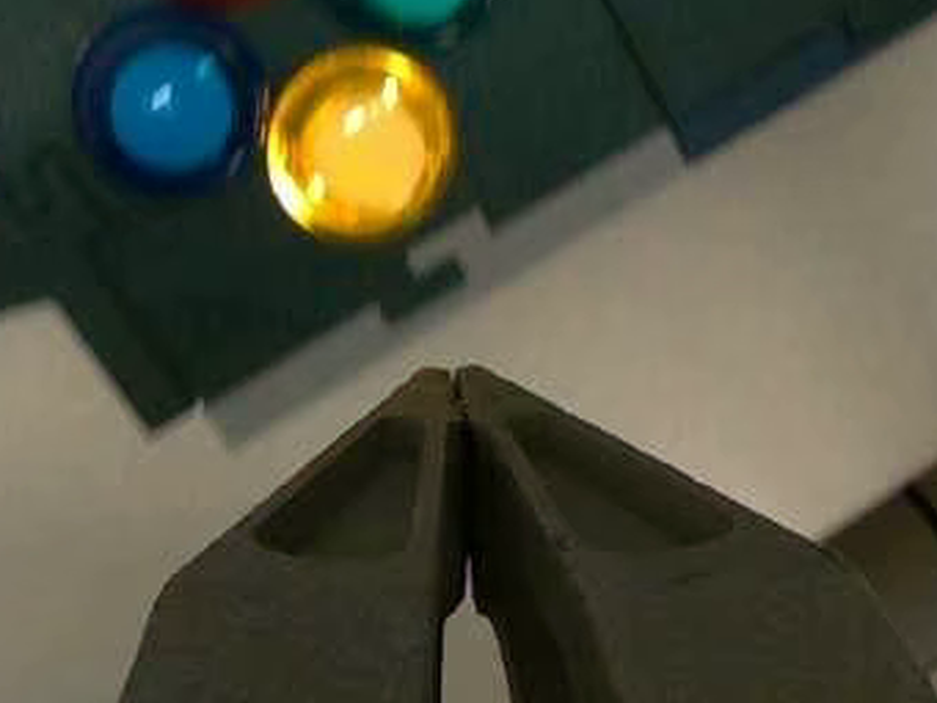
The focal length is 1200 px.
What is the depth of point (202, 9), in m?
0.197
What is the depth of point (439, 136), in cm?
20.5
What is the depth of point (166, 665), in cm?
7.5
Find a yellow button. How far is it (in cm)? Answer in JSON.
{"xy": [359, 122], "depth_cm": 20.1}
